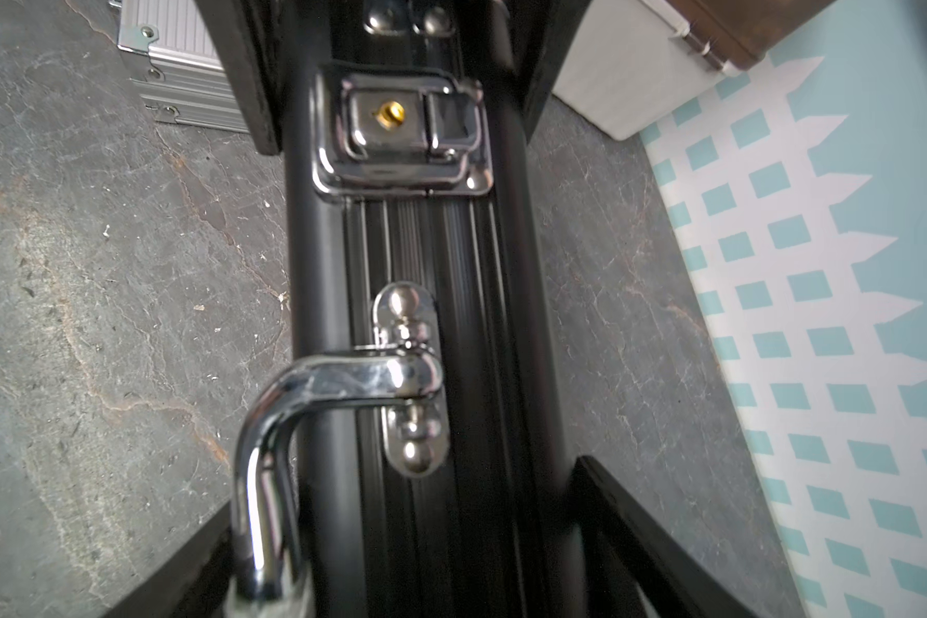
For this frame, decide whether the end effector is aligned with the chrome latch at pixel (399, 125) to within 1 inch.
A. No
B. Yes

A.

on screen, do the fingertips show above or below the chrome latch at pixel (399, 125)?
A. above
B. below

B.

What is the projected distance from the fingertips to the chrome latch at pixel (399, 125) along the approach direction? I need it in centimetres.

2.2 centimetres

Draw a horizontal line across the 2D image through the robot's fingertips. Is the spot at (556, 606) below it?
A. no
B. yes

B.

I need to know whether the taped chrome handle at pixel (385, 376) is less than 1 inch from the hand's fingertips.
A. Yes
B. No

B.

